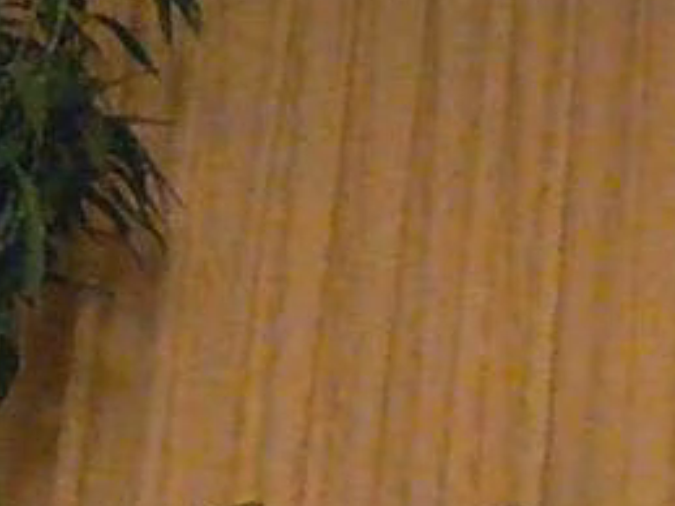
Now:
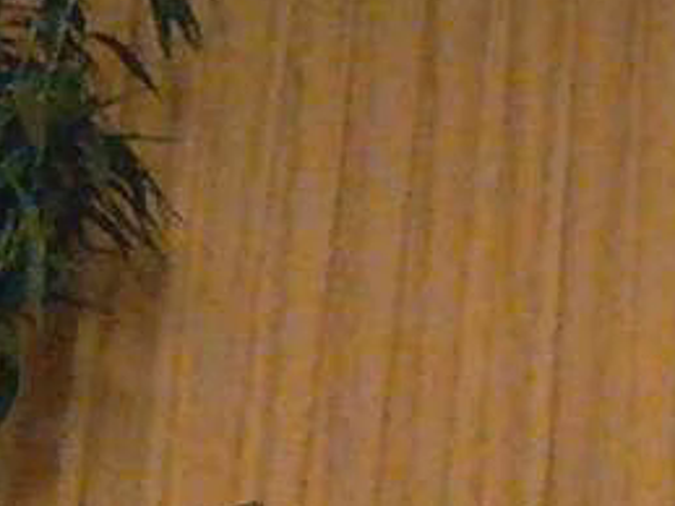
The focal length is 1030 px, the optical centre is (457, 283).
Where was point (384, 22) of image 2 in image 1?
[385, 6]
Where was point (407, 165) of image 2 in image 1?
[408, 150]
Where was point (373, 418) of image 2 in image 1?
[372, 403]
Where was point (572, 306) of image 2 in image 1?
[571, 292]
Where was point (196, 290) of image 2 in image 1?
[196, 274]
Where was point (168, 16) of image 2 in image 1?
out of view
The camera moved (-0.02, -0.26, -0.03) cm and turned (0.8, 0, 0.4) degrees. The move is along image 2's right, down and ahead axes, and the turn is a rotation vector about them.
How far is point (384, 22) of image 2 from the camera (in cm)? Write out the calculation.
In image 1: (385, 6)
Lens distortion: small
With the camera's turn undone = (385, 6) rotated by (-0.8, 0, -0.4) degrees = (383, 22)
Shift in x = 383 − 384 = -1 px, too small to triangulate
Depth by eye ≈ 248.0 cm
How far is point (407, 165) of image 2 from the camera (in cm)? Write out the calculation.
In image 1: (408, 150)
Lens distortion: small
With the camera's turn undone = (408, 150) rotated by (-0.8, 0, -0.4) degrees = (407, 165)
Shift in x = 407 − 407 = 0 px, too small to triangulate
Depth by eye ≈ 242.5 cm
